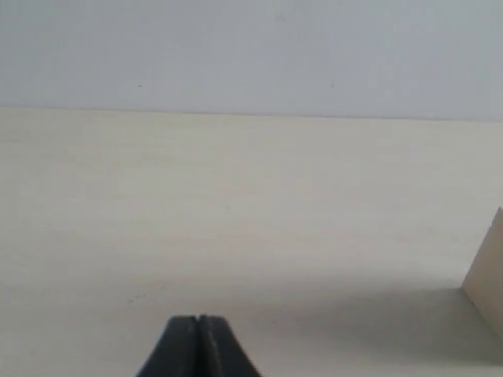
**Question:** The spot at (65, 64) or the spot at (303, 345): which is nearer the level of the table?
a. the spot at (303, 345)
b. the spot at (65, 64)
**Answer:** a

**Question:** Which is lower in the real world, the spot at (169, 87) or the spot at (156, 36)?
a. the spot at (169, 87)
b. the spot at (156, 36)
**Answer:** a

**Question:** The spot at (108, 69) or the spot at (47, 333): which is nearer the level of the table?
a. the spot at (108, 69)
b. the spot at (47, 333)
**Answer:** b

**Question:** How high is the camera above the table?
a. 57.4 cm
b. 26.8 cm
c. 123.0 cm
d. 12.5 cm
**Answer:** b

